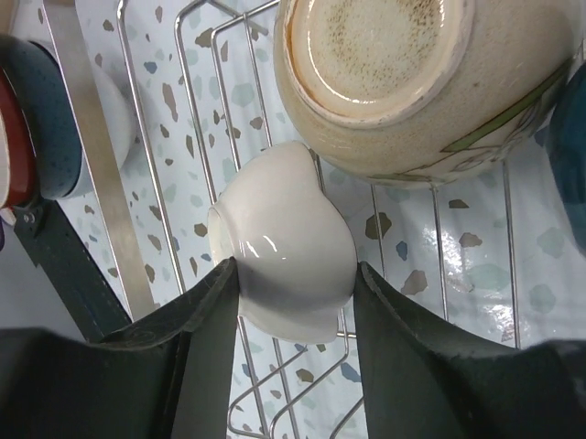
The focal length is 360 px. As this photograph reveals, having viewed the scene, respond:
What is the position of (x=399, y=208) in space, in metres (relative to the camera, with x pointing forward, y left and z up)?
(0.209, -0.058, 0.009)

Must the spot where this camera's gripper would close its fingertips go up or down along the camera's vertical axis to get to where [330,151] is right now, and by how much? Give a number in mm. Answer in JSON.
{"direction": "up", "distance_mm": 46}

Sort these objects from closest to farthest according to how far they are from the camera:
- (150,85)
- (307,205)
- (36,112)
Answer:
(307,205), (36,112), (150,85)

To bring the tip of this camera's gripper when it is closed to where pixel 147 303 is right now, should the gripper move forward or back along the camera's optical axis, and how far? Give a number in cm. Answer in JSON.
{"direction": "forward", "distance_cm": 3.8}

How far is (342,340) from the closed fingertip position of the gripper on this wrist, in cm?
12.7

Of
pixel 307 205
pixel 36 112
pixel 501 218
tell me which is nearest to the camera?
pixel 307 205

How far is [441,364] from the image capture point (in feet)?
0.217

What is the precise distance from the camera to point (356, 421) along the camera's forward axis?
10.51 inches

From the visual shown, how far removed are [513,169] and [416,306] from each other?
119mm

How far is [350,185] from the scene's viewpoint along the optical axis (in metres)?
0.222

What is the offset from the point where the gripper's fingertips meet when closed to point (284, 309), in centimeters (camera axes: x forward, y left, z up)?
(0.0, 0.5, -1.7)

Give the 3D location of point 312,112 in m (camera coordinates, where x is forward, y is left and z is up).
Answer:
(0.126, -0.004, 0.039)

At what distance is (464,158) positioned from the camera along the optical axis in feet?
0.399

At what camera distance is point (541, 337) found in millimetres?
185

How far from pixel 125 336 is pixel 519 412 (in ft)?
0.225

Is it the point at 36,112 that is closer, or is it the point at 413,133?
the point at 413,133

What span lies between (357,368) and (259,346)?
8.9cm

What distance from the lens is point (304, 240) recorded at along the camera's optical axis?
13.8 cm

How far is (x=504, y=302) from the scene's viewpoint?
191 millimetres

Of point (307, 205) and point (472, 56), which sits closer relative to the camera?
point (472, 56)

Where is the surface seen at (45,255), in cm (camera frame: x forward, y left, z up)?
(47.0, 33.7, -4.0)

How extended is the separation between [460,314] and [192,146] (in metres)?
0.224

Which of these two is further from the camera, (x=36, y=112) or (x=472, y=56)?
(x=36, y=112)

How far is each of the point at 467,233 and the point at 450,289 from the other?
35 millimetres

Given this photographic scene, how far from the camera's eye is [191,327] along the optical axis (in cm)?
8.3

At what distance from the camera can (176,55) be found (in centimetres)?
27.0
